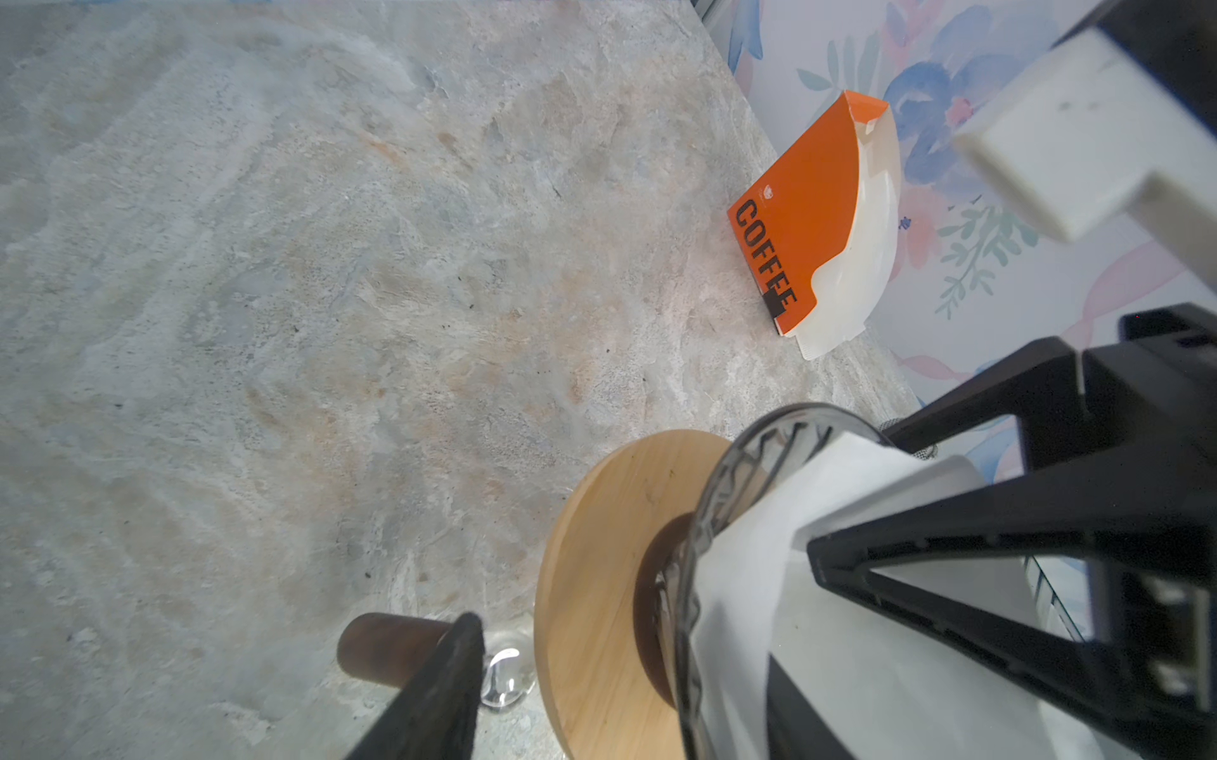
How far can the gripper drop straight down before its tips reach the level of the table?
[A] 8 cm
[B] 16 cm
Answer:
B
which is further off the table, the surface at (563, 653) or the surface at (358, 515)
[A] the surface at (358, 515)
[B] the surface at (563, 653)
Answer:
B
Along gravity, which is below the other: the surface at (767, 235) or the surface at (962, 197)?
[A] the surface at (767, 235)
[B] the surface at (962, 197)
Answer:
A
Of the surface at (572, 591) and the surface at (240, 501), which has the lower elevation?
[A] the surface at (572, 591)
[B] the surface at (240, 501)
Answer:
B
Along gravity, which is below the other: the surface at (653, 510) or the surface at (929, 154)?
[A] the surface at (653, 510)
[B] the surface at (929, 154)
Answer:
B
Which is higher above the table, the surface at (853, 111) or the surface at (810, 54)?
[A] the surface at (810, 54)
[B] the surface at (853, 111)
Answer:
B
